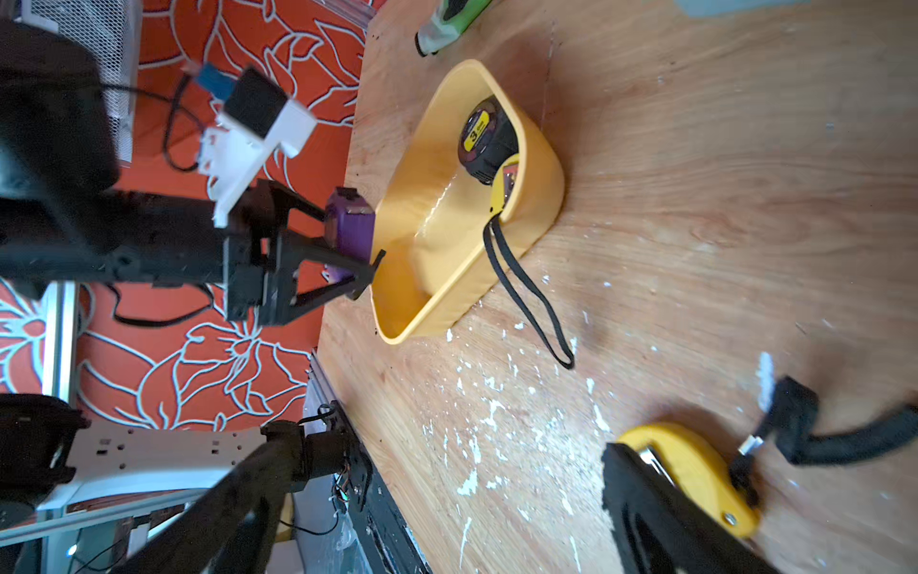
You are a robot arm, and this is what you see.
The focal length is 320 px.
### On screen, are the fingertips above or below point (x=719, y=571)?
above

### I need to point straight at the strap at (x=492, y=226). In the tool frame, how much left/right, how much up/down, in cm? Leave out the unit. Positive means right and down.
(2.8, -2.1)

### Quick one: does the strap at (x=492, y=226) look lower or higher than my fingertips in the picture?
higher

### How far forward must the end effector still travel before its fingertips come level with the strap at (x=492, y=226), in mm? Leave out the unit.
150

